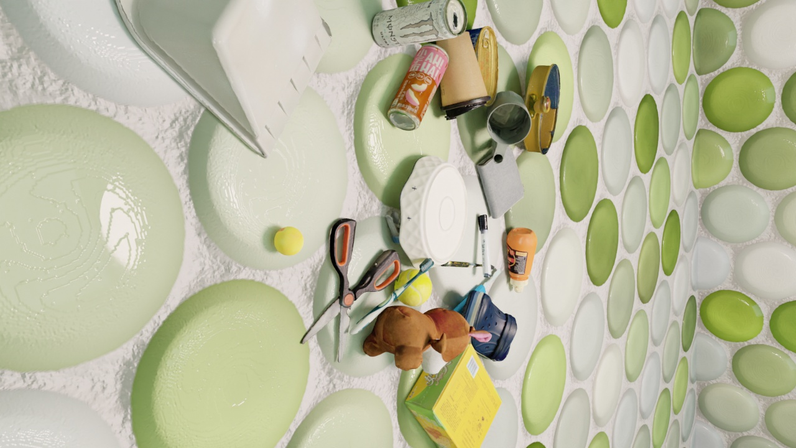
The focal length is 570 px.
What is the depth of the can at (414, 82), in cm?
95.9
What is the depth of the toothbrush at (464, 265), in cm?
116.0
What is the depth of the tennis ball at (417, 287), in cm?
98.7
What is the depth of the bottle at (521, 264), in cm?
128.8
